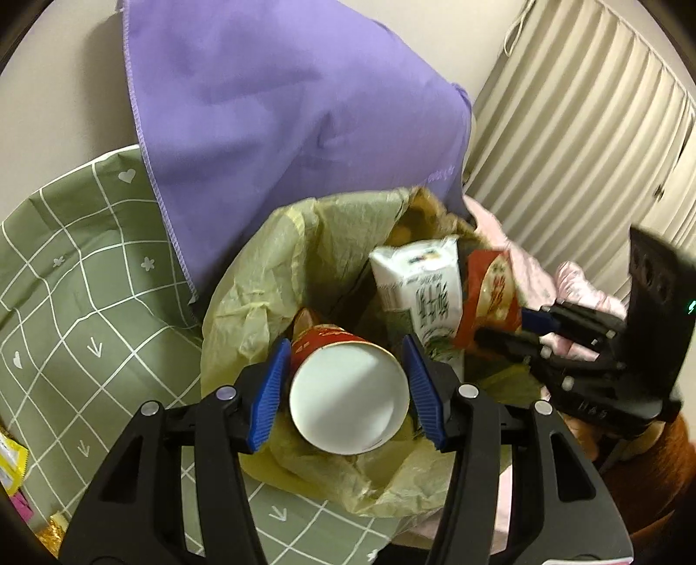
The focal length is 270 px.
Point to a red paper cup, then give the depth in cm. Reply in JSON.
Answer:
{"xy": [348, 391], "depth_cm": 9.6}

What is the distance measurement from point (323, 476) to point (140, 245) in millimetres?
228

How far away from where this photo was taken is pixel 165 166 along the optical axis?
137 millimetres

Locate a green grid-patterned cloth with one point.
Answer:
(78, 283)

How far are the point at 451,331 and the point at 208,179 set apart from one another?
0.694ft

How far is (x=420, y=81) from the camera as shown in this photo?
12.60 inches

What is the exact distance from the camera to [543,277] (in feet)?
4.009

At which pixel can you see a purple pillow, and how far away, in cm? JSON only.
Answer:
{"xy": [283, 122], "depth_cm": 17.3}

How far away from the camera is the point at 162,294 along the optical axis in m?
0.215

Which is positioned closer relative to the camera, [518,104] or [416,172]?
[416,172]

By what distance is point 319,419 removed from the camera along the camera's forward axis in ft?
0.297

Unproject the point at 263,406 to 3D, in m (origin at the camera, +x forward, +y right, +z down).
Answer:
(0.077, -0.026, 0.041)

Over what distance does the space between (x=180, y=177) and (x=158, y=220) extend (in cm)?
5.2

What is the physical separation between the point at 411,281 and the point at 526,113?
1801 mm

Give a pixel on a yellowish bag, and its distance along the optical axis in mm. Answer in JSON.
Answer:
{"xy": [261, 278], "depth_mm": 137}

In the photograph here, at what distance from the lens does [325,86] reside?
17.7 centimetres

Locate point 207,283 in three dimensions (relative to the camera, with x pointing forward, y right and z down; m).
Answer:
(0.187, -0.105, 0.004)

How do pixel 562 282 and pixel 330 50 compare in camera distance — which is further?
pixel 562 282

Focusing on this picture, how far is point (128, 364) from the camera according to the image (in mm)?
143

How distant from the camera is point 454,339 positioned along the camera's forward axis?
0.634 ft

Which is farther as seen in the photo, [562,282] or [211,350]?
[562,282]
